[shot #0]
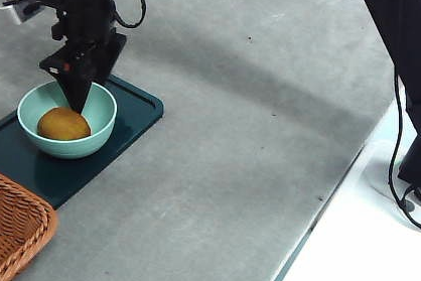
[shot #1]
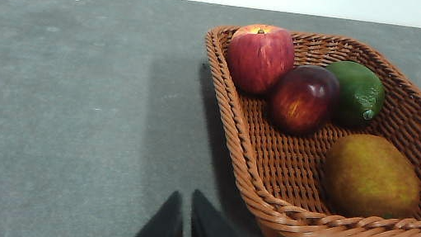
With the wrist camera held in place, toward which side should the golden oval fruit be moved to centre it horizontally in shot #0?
right

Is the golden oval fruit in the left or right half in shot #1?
right

